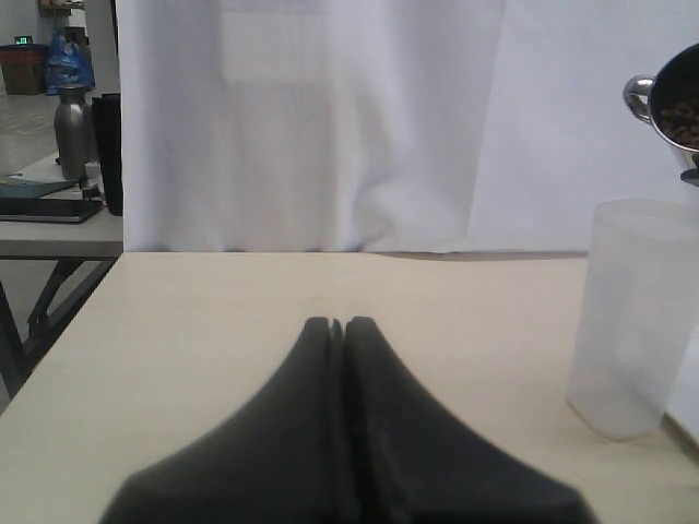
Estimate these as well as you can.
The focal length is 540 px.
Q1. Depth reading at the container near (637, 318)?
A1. It's 351 millimetres away.

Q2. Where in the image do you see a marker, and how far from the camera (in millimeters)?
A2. I can't answer that: there isn't a marker in the photo.

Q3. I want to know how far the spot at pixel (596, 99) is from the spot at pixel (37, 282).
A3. Just about 796 millimetres.

